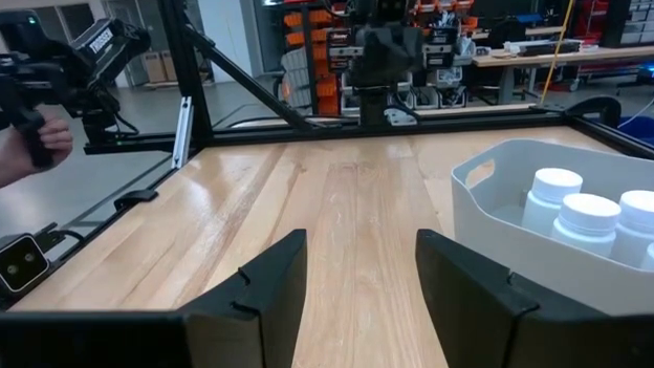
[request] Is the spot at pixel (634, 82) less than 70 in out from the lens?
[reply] No
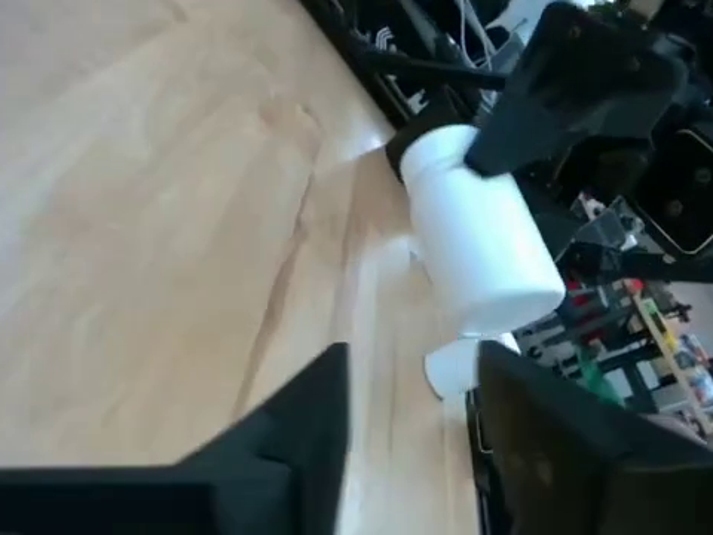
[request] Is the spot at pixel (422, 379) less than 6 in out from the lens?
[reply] No
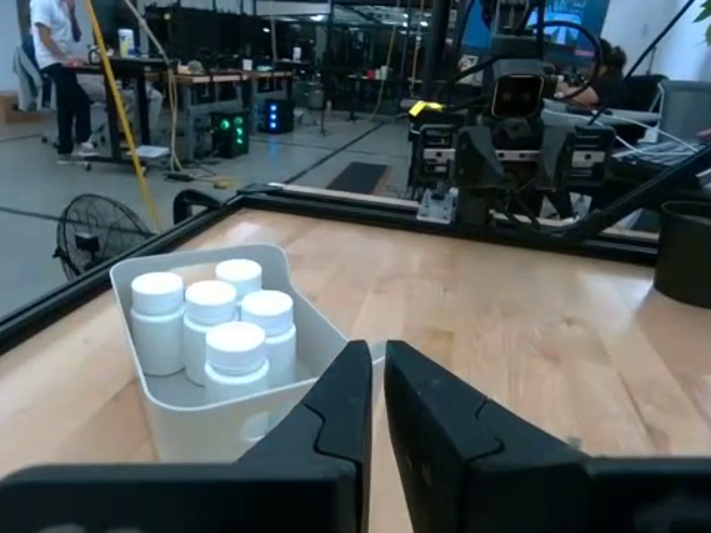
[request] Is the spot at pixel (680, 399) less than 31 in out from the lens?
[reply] Yes
